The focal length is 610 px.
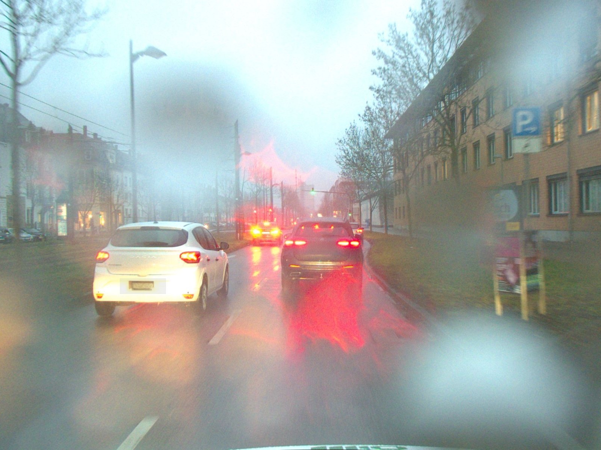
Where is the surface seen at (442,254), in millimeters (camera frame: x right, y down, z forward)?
(5538, 1092, 23460)

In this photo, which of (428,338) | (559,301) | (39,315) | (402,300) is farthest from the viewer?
(402,300)

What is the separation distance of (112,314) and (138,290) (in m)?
0.55

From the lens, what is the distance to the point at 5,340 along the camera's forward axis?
8.33 metres

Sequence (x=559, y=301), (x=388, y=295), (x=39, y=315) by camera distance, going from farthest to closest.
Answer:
(x=388, y=295) > (x=559, y=301) > (x=39, y=315)

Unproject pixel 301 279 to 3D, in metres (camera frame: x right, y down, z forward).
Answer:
(0.02, 1.10, 12.89)

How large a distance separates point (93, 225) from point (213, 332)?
2.27 m

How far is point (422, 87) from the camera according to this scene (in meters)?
27.3

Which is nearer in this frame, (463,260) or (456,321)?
(456,321)

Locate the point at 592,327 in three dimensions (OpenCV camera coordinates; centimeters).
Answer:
(382, 128, 780)

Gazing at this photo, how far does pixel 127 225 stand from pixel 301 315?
4701 mm

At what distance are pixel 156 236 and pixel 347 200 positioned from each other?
5014 mm

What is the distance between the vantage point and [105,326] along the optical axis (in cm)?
887

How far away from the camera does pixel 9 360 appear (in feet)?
22.7

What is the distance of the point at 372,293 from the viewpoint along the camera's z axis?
1275 cm

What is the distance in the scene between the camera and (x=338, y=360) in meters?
12.6

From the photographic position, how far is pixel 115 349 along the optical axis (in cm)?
877

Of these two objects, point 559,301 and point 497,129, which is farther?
point 559,301

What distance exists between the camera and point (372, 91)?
2552cm

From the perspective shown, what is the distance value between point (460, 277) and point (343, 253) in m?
3.25

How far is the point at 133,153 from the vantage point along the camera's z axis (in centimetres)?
1789

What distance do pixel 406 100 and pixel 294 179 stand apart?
12027mm

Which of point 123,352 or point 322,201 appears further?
point 322,201
